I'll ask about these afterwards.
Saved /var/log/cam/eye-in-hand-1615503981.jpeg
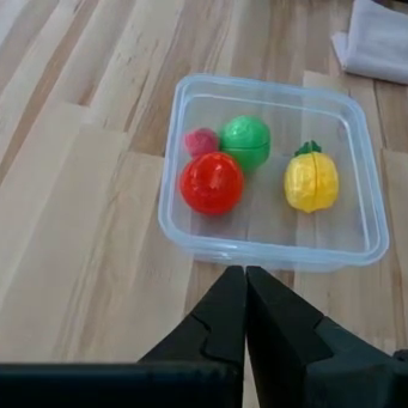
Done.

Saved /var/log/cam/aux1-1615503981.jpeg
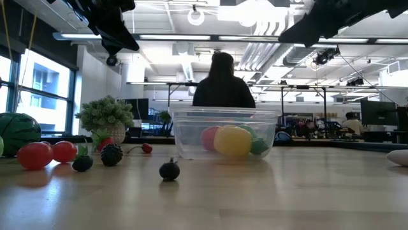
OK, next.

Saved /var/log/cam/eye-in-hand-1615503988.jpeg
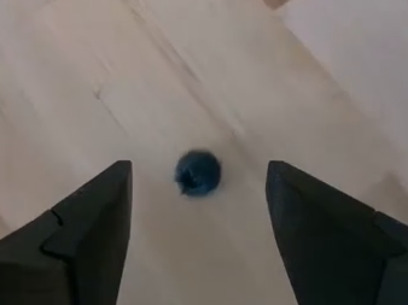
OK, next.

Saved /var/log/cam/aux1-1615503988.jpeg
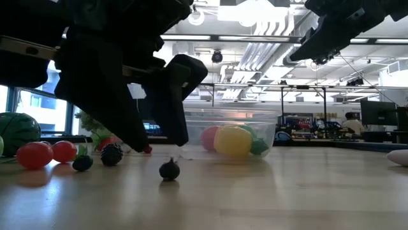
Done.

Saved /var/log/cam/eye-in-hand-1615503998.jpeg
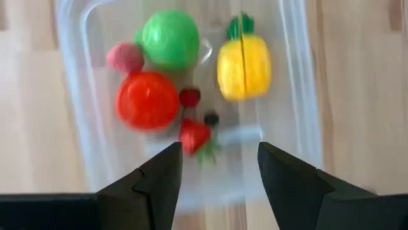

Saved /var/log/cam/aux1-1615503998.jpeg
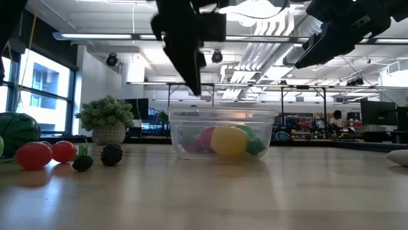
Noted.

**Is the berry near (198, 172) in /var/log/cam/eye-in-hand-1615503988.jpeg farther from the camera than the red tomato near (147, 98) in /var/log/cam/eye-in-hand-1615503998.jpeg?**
Nope.

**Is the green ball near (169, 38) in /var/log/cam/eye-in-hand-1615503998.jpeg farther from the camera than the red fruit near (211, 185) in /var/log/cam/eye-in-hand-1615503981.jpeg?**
Nope.

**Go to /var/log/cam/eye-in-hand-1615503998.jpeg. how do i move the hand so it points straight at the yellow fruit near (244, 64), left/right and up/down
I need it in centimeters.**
Right 2.1 cm, up 3.8 cm.

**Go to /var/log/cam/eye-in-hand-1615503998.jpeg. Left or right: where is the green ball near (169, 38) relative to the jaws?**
Left.

